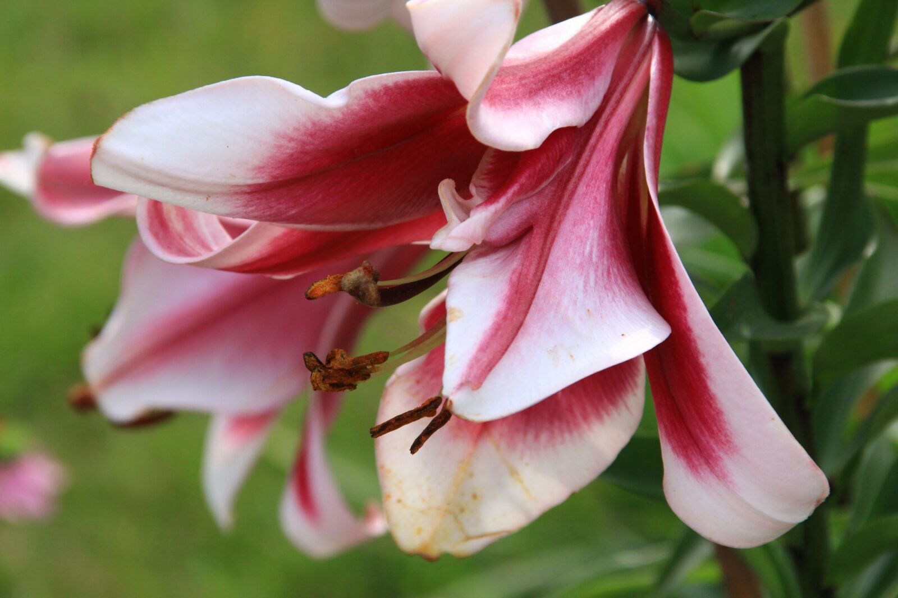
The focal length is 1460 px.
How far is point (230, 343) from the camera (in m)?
0.518
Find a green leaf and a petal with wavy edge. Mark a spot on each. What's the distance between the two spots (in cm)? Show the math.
Green leaf: pixel (839, 220), depth ≈ 47.0 cm
Petal with wavy edge: pixel (714, 396), depth ≈ 33.5 cm
Difference across the image ≈ 8.1 cm
Depth difference = 47.0 - 33.5 = 13.5 cm
Straight-line distance = √(difference across the image² + depth difference²) = √(8.1² + 13.5²) = 15.7 cm
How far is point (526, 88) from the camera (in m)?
0.349
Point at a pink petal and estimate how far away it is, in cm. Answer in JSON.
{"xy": [294, 150], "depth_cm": 35.1}
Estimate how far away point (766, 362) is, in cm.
45.7
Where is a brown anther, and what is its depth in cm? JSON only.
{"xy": [342, 369], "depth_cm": 38.3}
